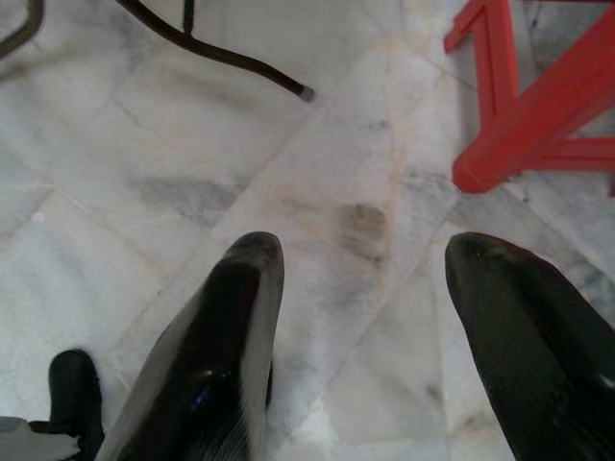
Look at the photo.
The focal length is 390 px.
Query: what is distance of pixel (518, 150) to the camera
In centimetres, please. Answer in a sentence.
Result: I'd estimate 58.2 centimetres.
Query: What depth would a depth sensor at the camera report for pixel (504, 118), in centimetres? Tell me briefly.
Result: About 59.1 centimetres from the camera.
Query: Depth reading at pixel (336, 264), in centimetres? Answer in a sentence.
Result: The depth is 68.9 centimetres.
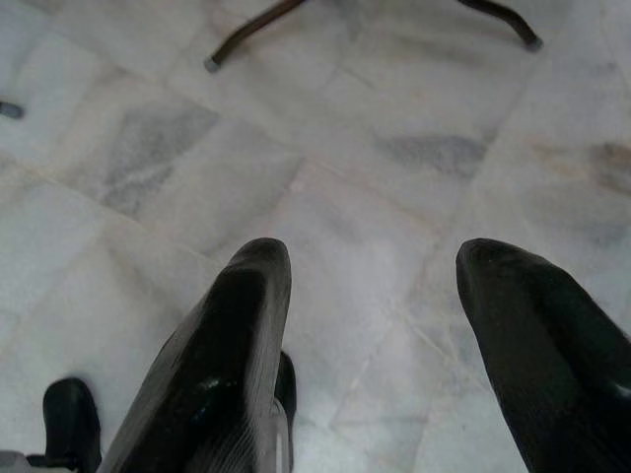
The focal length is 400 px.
Query: what is distance of pixel (125, 172) to the camera
In centimetres, please. Answer in a sentence.
Result: I'd estimate 72.9 centimetres.
Query: What depth would a depth sensor at the camera report for pixel (132, 125), in centimetres? Tell me briefly.
Result: About 76.3 centimetres from the camera.
Query: Depth reading at pixel (62, 256), in centimetres? Answer in a sentence.
Result: The depth is 68.8 centimetres.
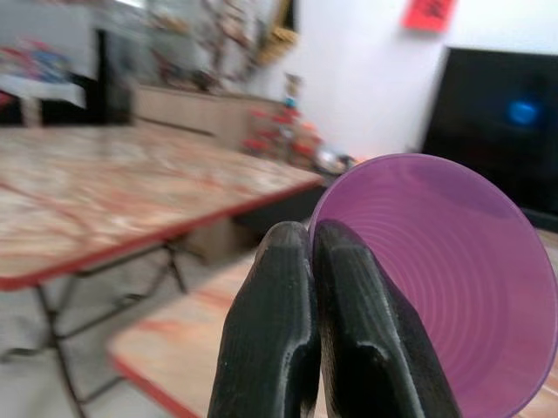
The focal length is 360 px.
Query: what is distance of pixel (525, 231) to the camera
In centimetres, please. Answer in a sentence.
Result: I'd estimate 10.6 centimetres.
Query: What depth would a depth sensor at the camera report for pixel (525, 396), in centimetres? Tell me briefly.
Result: About 8.9 centimetres from the camera.
Query: Depth reading at pixel (533, 391), in centimetres? Answer in a sentence.
Result: The depth is 8.8 centimetres.
